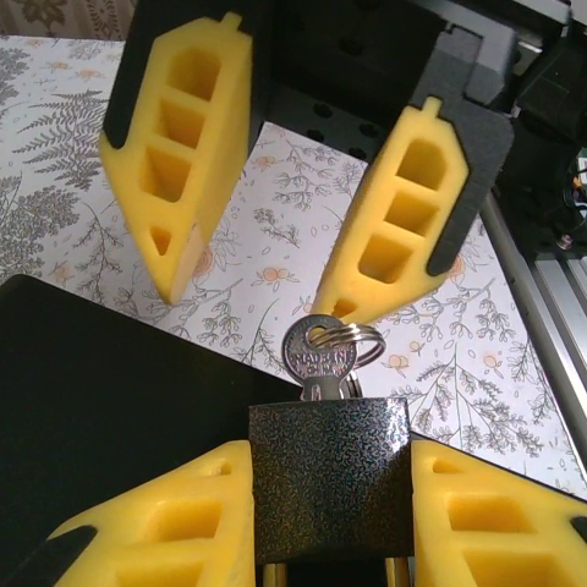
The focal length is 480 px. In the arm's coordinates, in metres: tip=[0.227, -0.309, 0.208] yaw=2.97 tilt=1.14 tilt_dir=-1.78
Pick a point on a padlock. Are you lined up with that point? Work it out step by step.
Padlock: at (328, 477)
Spot straight below the gripper: (332, 468)
Error right in the image: about -0.001 m
Error up in the image: about -0.004 m
Image right, in the arm's axes = (cos(yaw), sin(yaw)) = (cos(2.97), sin(2.97)) = (-0.985, 0.171)
Image up, in the arm's axes = (-sin(yaw), cos(yaw)) = (-0.171, -0.985)
Move = error right * image right + error up * image up = -0.001 * (-0.985, 0.171) + (-0.004) * (-0.171, -0.985) = (0.002, 0.004) m
Goal = tip + move = (0.227, -0.309) + (0.002, 0.004) = (0.229, -0.305) m
Length of the move = sqrt(0.002^2 + 0.004^2) = 0.004 m
Lined up (within 0.02 m)? 0.004 < 0.02, so yes
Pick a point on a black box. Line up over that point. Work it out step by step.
Black box: at (75, 404)
Spot straight below the gripper: (332, 468)
Error right in the image: about -0.059 m
Error up in the image: about 0.018 m
Image right, in the arm's axes = (cos(yaw), sin(yaw)) = (cos(2.97), sin(2.97)) = (-0.985, 0.171)
Image up, in the arm's axes = (-sin(yaw), cos(yaw)) = (-0.171, -0.985)
Move = error right * image right + error up * image up = -0.059 * (-0.985, 0.171) + 0.018 * (-0.171, -0.985) = (0.055, -0.028) m
Goal = tip + move = (0.227, -0.309) + (0.055, -0.028) = (0.282, -0.337) m
Length of the move = sqrt(0.055^2 + (-0.028)^2) = 0.062 m
Lined up already (within 0.02 m)? 0.062 >= 0.02, so no
